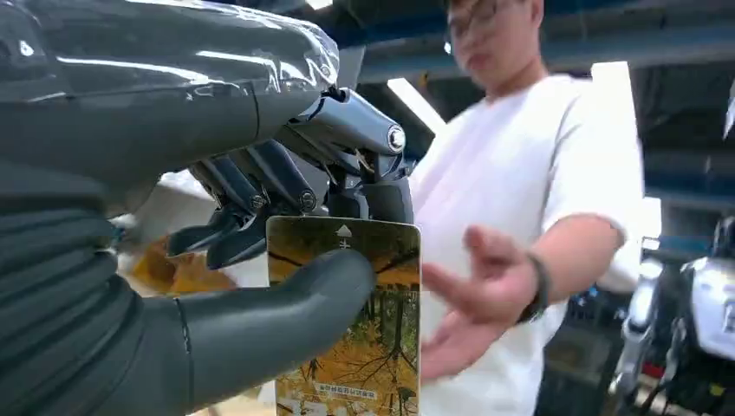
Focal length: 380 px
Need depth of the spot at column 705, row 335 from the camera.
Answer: Depth: 1.350 m.
